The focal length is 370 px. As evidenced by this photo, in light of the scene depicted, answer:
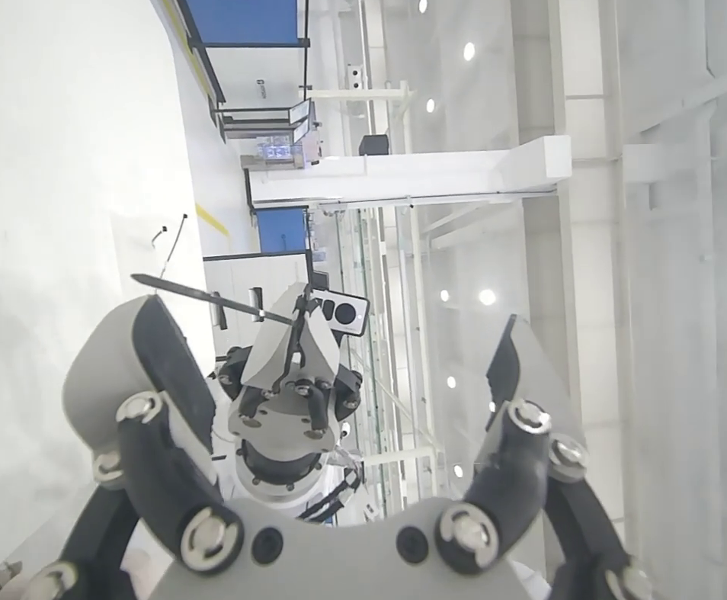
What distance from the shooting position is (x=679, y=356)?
319.3cm

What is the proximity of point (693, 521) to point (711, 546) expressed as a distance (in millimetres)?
217

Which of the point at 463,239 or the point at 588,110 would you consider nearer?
the point at 588,110

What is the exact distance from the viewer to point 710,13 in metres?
2.662

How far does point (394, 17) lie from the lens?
546.9 centimetres

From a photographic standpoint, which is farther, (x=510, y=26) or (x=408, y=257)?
(x=408, y=257)

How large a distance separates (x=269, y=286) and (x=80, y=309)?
2.626ft

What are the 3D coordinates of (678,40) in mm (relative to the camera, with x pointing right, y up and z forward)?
(2582, 2140, 2900)

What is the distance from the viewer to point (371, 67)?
5623 millimetres

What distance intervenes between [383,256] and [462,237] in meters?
1.411

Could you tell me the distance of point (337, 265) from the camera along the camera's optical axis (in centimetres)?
580.7

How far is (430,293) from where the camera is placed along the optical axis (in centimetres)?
571.4

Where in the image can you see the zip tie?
(186,292)

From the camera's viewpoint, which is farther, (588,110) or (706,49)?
(588,110)

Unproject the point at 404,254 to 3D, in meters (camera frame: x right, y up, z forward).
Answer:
(0.679, 0.768, 5.800)

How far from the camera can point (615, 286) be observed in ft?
12.034

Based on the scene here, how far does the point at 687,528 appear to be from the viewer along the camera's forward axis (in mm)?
3277

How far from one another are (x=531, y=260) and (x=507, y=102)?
1823 mm
